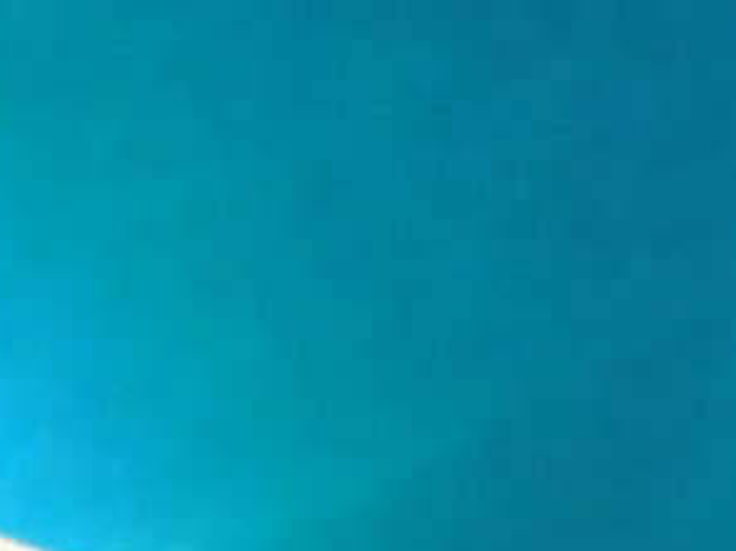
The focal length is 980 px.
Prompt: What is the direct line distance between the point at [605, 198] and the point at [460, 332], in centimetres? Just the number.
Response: 1.1

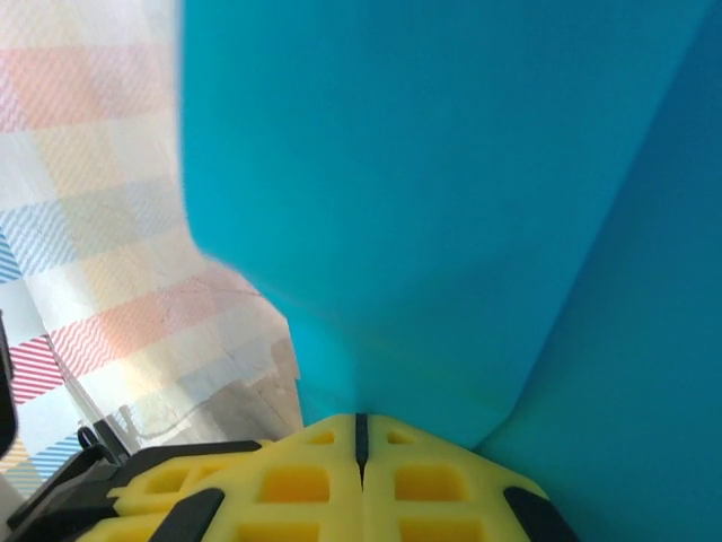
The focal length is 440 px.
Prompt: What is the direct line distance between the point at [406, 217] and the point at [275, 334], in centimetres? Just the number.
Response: 6.2

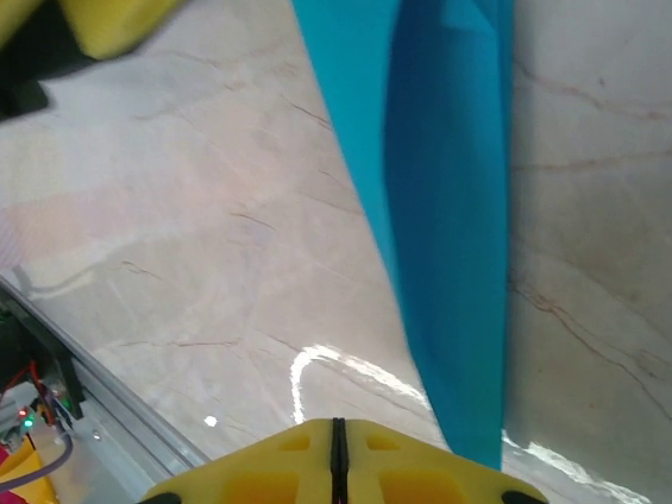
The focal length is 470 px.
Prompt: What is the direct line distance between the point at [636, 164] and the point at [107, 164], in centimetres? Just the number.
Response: 17.9

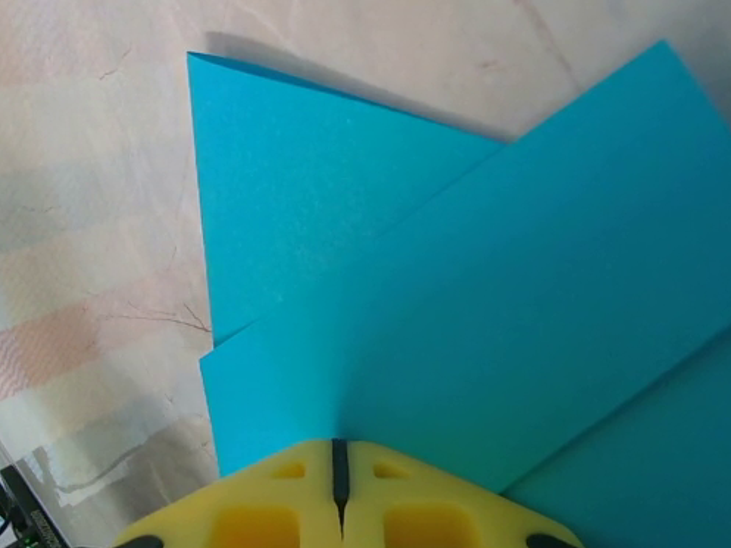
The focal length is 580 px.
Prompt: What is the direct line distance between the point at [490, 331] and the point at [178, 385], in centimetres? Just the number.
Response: 9.8

